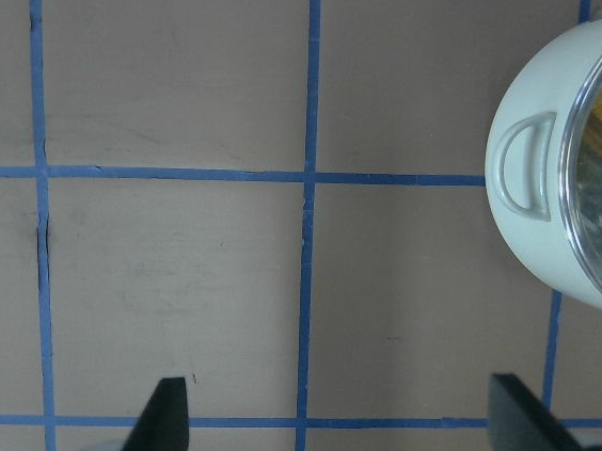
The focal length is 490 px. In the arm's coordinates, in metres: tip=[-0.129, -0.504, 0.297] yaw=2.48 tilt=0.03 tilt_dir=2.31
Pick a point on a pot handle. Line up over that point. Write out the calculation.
Pot handle: at (538, 210)
Going straight down, the gripper lands at: (301, 236)
Error right in the image ≈ 0.161 m
Error up in the image ≈ 0.036 m
Image right, in the arm's axes = (cos(yaw), sin(yaw)) = (cos(2.48), sin(2.48)) = (-0.789, 0.614)
Image up, in the arm's axes = (-sin(yaw), cos(yaw)) = (-0.614, -0.789)
Move = error right × image right + error up × image up = 0.161 × (-0.789, 0.614) + 0.036 × (-0.614, -0.789) = (-0.149, 0.070) m
New position = tip + move = (-0.129, -0.504) + (-0.149, 0.070) = (-0.278, -0.434) m
Length of the move = √((-0.149)² + 0.070²) = 0.165 m
Lined up already (within 0.02 m)? 0.165 ≥ 0.02, so no
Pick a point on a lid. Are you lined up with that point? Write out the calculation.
Lid: at (597, 170)
Going straight down, the gripper lands at: (301, 236)
Error right in the image ≈ 0.250 m
Error up in the image ≈ 0.060 m
Image right, in the arm's axes = (cos(yaw), sin(yaw)) = (cos(2.48), sin(2.48)) = (-0.789, 0.614)
Image up, in the arm's axes = (-sin(yaw), cos(yaw)) = (-0.614, -0.789)
Move = error right × image right + error up × image up = 0.250 × (-0.789, 0.614) + 0.060 × (-0.614, -0.789) = (-0.234, 0.106) m
New position = tip + move = (-0.129, -0.504) + (-0.234, 0.106) = (-0.363, -0.398) m
Length of the move = √((-0.234)² + 0.106²) = 0.257 m
Lined up (within 0.02 m)? 0.257 ≥ 0.02, so no
